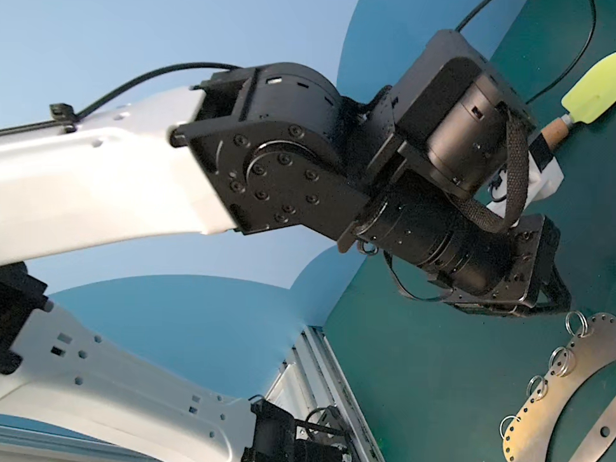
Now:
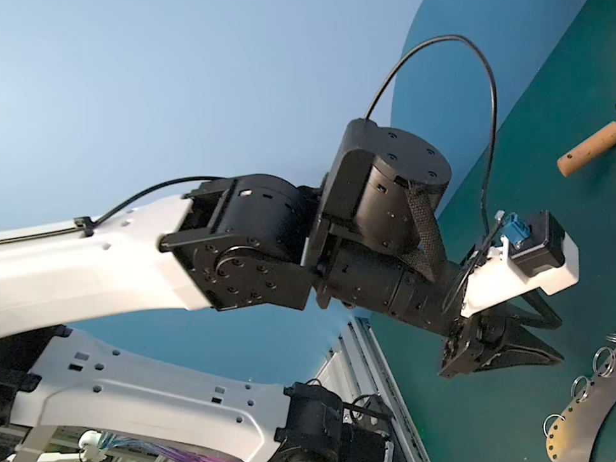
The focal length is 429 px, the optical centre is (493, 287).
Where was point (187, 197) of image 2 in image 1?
moved
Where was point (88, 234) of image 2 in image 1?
moved
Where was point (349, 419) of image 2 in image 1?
[304, 435]
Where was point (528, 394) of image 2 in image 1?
[484, 396]
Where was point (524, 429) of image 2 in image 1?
[481, 432]
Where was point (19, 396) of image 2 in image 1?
moved
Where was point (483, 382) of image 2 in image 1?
[440, 387]
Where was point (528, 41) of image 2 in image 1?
[473, 36]
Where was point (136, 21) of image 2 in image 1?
[39, 20]
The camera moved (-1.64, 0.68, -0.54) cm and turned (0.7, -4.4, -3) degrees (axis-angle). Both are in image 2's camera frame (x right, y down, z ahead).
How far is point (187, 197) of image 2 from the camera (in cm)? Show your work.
Same point in image 1: it moved, so can't triangulate
Estimated depth ≈ 27.7 cm
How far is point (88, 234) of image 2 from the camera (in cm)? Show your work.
Same point in image 1: it moved, so can't triangulate
Estimated depth ≈ 26.6 cm
